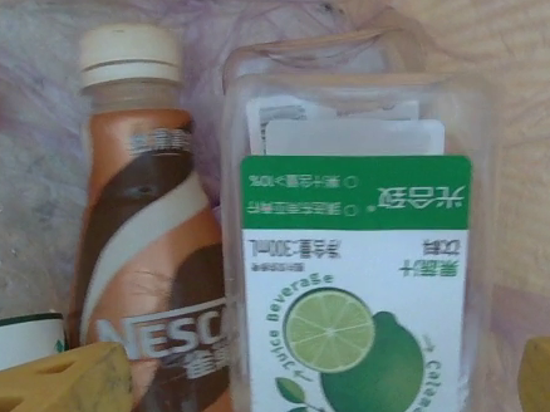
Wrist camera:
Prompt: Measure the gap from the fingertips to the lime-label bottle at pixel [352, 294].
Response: 22 millimetres

